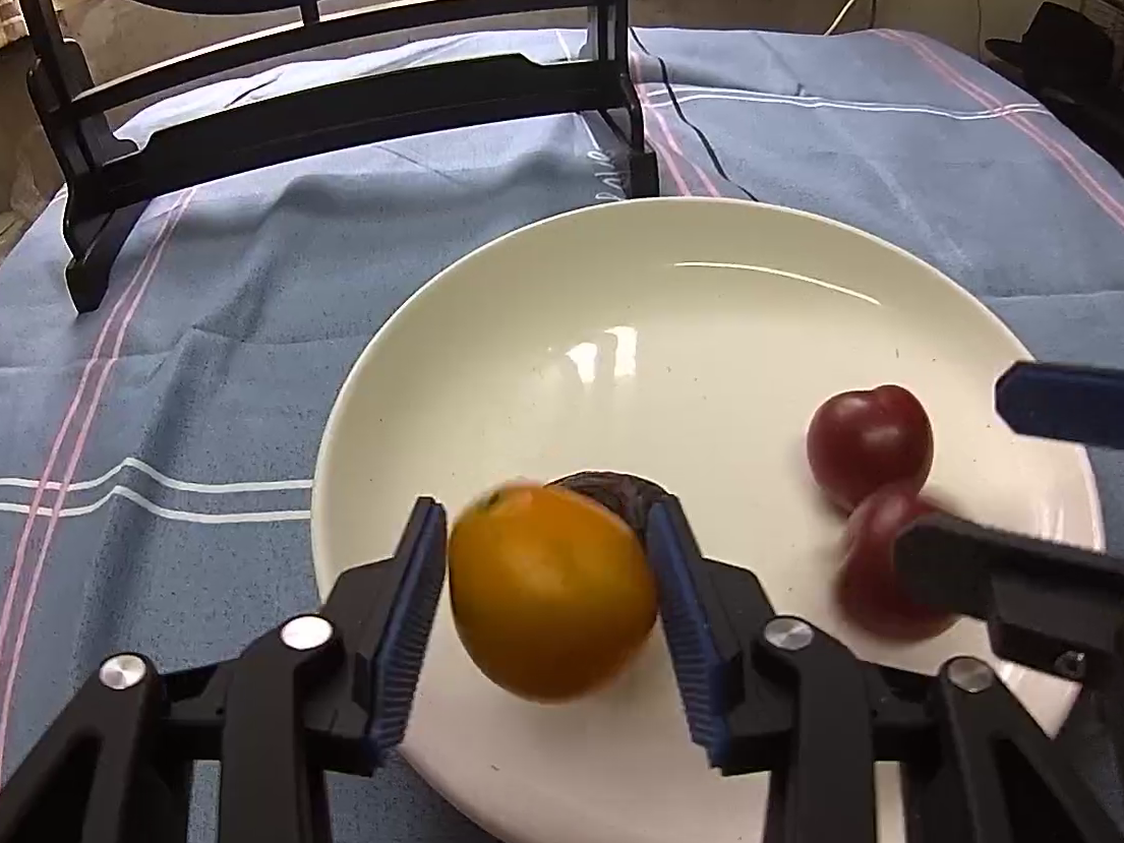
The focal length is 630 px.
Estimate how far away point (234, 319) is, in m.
0.266
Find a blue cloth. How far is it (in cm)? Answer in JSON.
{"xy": [178, 406], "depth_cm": 22.6}
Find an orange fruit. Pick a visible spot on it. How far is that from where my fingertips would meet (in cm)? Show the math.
Where the fingertips would meet: pixel (544, 525), depth ≈ 13.1 cm
Orange fruit: pixel (551, 585), depth ≈ 9.3 cm
Forward = object depth - fingertip depth = 9.3 - 13.1 = -3.8 cm
Right of the fingertips ≈ 0.1 cm
Down from the fingertips ≈ 0.0 cm
Total distance = sqrt(forward^2 + right^2 + down^2) = sqrt((-3.8)^2 + 0.1^2 + 0.0^2) = 3.8 cm
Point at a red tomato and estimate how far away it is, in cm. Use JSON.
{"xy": [868, 438], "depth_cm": 16.3}
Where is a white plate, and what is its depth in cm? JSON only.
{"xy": [669, 342], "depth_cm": 23.9}
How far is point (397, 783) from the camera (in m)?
0.136
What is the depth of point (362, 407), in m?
0.192
